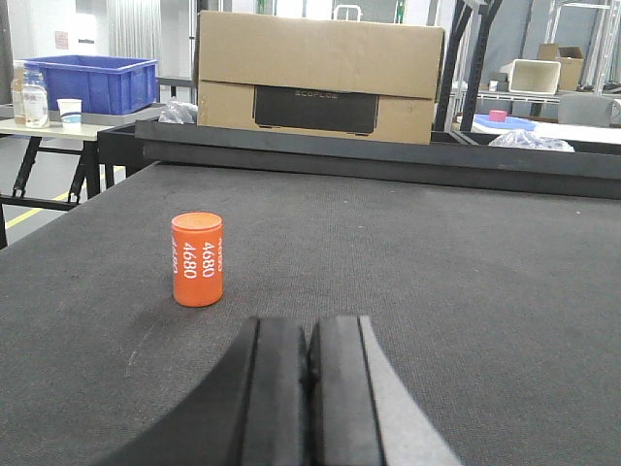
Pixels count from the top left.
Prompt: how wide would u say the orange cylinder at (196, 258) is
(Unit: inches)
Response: 1.7 in

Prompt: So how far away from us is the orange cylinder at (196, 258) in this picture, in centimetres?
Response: 41.5 cm

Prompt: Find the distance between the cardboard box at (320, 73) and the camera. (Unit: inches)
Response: 35.1 in

